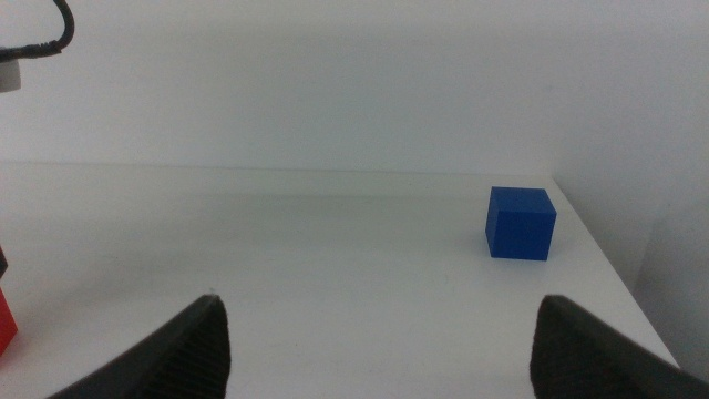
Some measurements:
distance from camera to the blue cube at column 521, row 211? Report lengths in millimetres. About 451 millimetres.
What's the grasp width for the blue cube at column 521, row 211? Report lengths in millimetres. About 59 millimetres.
